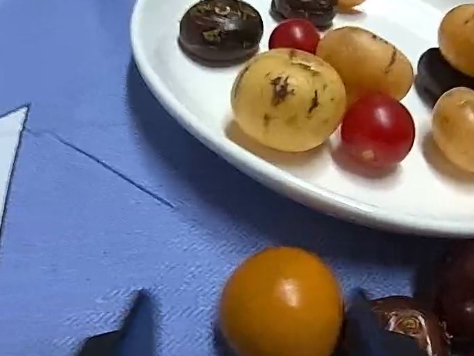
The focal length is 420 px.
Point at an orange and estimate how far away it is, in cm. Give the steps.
Pixel: (283, 301)
Endpoints: (220, 300), (341, 320)
Size in the image = sqrt((341 - 220)^2 + (320 - 300)^2) = 123 px
Real size ≈ 3.6 cm
Distance = focal length * real size / size in the image = 420 * 3.6 / 123 = 12.3 cm
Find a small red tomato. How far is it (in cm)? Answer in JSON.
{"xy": [378, 128], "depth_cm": 16.0}
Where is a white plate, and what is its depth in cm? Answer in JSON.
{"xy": [428, 196], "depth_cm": 17.3}
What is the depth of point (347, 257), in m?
0.161
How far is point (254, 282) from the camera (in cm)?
11.8
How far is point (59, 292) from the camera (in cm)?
14.0
